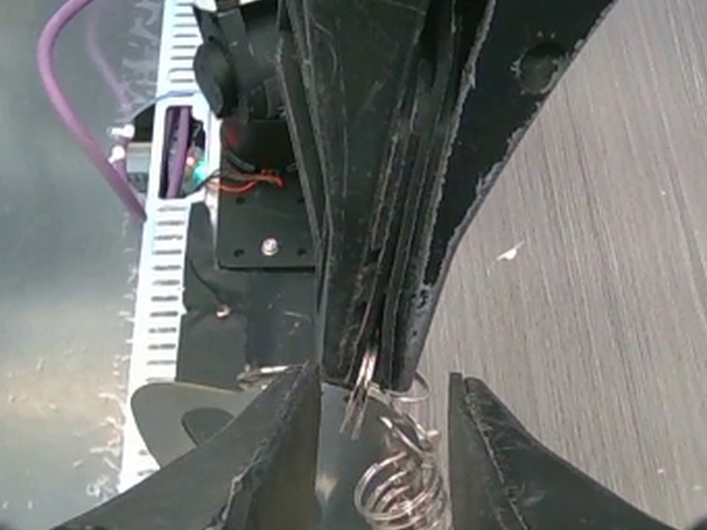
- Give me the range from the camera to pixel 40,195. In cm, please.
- Depth: 54.8 centimetres.
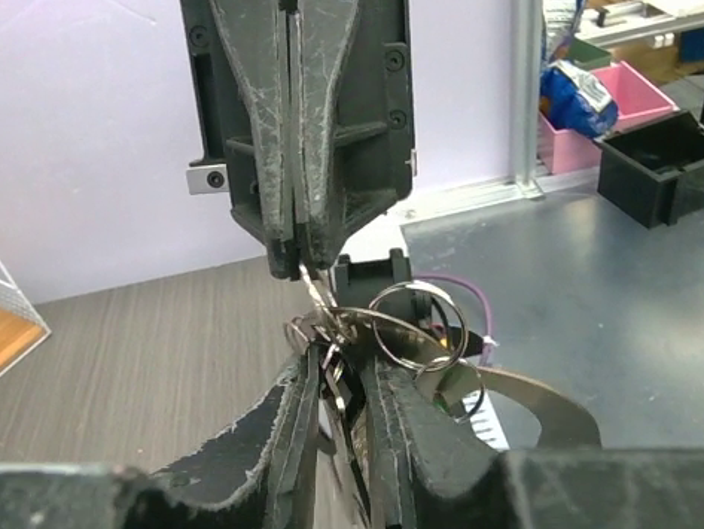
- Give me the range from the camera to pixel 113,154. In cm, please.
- Depth: 74.0 centimetres.
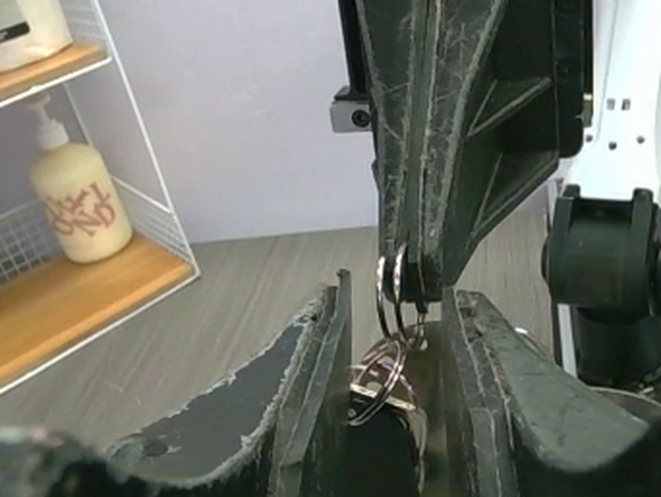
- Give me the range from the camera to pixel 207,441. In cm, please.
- Depth: 7.5 centimetres.
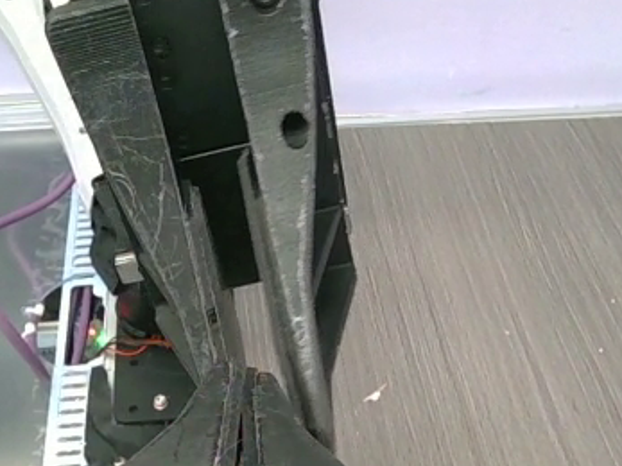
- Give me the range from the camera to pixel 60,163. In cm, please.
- Depth: 67.9 centimetres.
